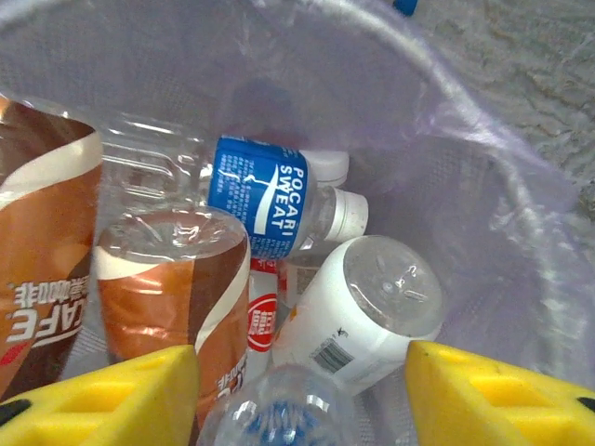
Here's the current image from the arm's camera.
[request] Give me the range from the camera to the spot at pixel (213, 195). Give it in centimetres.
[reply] Roughly 17.2 cm from the viewpoint.
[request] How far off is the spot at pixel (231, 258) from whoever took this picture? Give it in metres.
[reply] About 0.130 m.
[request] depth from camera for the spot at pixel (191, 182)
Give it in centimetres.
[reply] Its depth is about 17.3 cm.
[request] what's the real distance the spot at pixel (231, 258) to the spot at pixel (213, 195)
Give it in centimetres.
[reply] They're about 5.2 cm apart.
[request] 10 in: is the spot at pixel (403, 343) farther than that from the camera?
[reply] Nope.
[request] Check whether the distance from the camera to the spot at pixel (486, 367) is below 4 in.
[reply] Yep.
